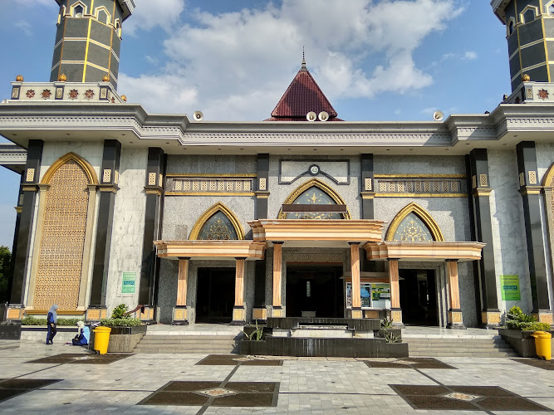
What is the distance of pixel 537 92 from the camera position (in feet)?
54.0

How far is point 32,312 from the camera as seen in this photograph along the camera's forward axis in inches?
622

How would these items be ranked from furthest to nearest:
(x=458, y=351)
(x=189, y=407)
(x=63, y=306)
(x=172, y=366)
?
(x=63, y=306)
(x=458, y=351)
(x=172, y=366)
(x=189, y=407)

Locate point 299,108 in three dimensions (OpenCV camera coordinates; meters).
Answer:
(1.17, -5.18, 23.70)

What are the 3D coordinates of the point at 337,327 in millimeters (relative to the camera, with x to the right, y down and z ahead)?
(1714, 3392, 12836)

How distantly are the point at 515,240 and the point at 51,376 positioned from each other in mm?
15474

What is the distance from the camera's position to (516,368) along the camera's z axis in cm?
1065

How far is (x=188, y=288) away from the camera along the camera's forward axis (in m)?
17.7

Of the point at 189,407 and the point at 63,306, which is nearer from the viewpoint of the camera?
the point at 189,407

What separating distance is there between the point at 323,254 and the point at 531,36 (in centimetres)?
1191

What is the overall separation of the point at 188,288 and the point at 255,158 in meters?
5.84

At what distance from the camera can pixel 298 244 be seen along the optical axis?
17000 millimetres

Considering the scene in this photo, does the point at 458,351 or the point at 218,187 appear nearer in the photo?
the point at 458,351

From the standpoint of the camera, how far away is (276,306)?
51.4 feet

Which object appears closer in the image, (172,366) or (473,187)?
(172,366)

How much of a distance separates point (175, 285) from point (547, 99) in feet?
50.5

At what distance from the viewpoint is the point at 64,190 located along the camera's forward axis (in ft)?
55.5

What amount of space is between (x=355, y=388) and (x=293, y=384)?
1.12 m

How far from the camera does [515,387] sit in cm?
834

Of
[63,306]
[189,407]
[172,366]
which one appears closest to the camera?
[189,407]

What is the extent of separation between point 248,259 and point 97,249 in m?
5.49

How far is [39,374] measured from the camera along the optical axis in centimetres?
905

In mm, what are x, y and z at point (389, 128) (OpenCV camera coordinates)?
(4313, -3051, 17469)
